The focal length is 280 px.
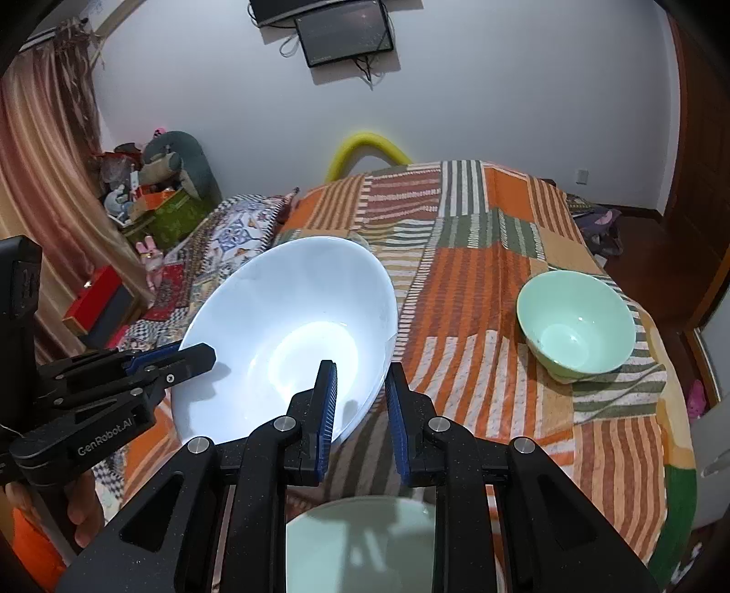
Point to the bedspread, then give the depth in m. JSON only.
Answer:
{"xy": [479, 319], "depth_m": 0.301}

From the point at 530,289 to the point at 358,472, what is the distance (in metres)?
0.258

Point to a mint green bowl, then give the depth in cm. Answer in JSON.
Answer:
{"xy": [575, 324], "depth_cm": 26.0}

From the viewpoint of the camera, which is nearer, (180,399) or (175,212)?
(180,399)

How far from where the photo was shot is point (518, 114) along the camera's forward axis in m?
1.007

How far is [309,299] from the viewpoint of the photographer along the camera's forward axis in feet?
0.596

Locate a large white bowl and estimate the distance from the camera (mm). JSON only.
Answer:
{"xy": [283, 310], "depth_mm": 187}

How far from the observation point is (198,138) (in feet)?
4.124

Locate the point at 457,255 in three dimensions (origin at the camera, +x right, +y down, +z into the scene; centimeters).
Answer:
(15.5, -7.3, 41.1)

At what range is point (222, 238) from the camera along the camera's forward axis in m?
0.703

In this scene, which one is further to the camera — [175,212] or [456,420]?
[175,212]

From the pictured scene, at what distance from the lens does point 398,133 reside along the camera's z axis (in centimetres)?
121.1

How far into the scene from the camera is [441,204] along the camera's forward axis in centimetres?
55.3

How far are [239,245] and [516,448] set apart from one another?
74.7cm

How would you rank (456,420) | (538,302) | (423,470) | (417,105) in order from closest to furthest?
(423,470)
(456,420)
(538,302)
(417,105)

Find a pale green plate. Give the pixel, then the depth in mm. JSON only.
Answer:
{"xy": [361, 543], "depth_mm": 170}

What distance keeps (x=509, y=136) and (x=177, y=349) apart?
1581mm

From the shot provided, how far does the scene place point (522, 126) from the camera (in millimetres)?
1047

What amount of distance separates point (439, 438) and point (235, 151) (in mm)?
1701

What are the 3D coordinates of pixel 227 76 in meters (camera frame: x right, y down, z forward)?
(-0.672, -1.183, 0.995)

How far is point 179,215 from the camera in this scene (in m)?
1.273
